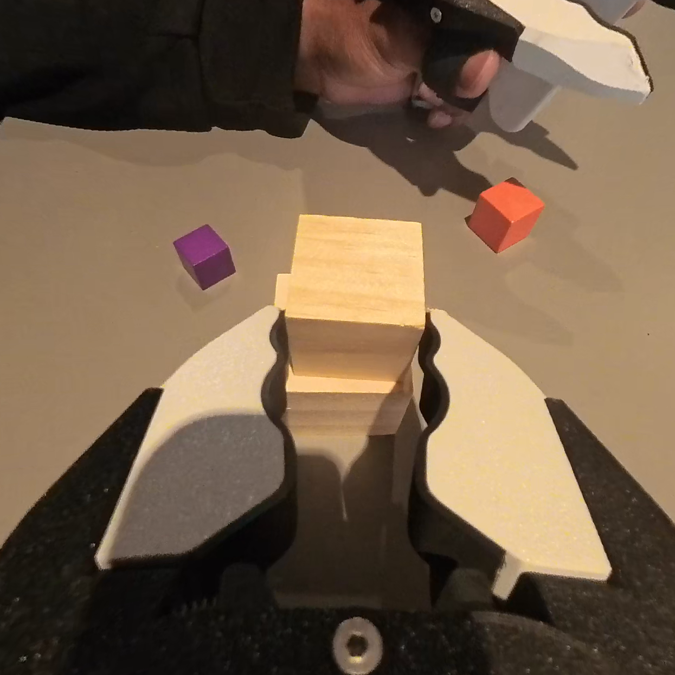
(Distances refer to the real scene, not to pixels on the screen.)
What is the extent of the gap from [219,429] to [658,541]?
0.237ft

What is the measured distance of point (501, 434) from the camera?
0.261 feet

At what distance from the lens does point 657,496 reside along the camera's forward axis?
0.18 meters

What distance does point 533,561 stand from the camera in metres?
0.06

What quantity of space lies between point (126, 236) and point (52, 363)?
3.13 inches

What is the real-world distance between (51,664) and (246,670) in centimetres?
2.3

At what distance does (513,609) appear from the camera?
6.4cm

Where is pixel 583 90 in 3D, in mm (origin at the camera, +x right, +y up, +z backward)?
(102, 101, -176)

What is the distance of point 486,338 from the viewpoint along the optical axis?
218 mm

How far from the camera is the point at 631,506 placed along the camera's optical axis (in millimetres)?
66

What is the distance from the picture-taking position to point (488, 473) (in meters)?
0.07

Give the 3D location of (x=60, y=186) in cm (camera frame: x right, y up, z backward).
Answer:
(-16.2, 8.8, -26.5)

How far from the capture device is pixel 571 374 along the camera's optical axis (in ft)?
0.69

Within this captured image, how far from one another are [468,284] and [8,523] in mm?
231

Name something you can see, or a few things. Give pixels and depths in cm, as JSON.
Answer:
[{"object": "small orange-red cube", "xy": [507, 213], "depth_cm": 22.6}, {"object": "dark sleeve", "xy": [59, 17], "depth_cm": 25.6}, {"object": "small purple cube", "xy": [205, 256], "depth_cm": 21.7}, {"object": "light wooden top cube", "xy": [357, 287], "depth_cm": 12.3}]
